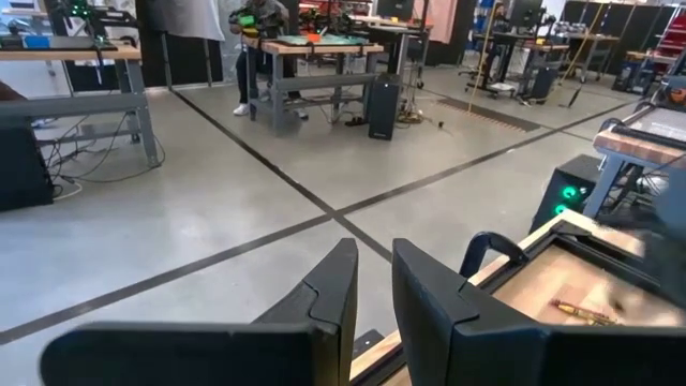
Given the surface at [165, 268] and the surface at [185, 151], the farther one from the lens is the surface at [185, 151].
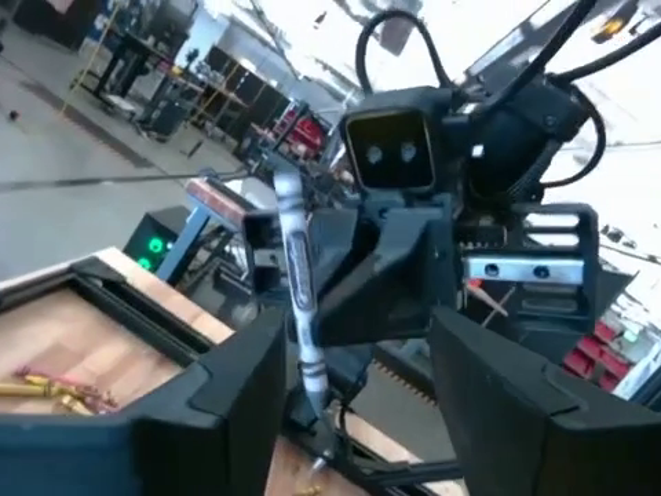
Given the surface at [634, 88] and the surface at [210, 29], the farther one from the lens is the surface at [210, 29].
